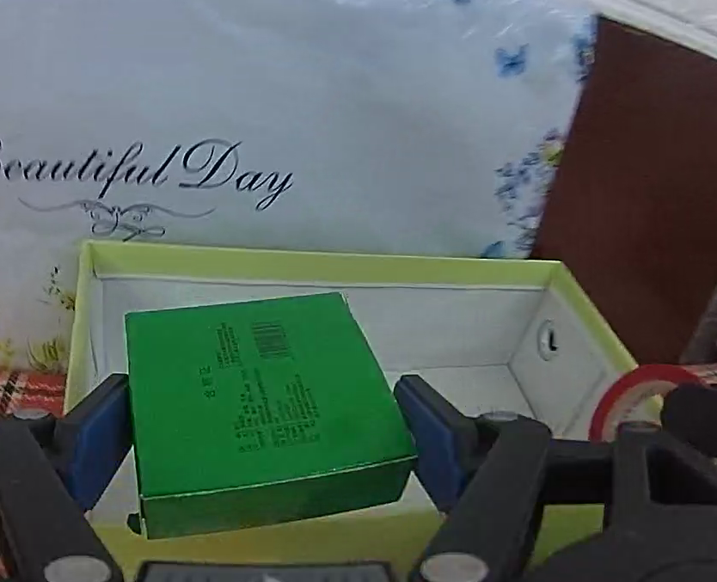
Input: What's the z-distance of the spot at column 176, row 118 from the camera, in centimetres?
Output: 27.9 cm
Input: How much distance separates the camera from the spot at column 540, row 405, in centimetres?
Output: 39.2 cm
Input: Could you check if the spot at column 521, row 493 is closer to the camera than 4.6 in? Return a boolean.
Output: true
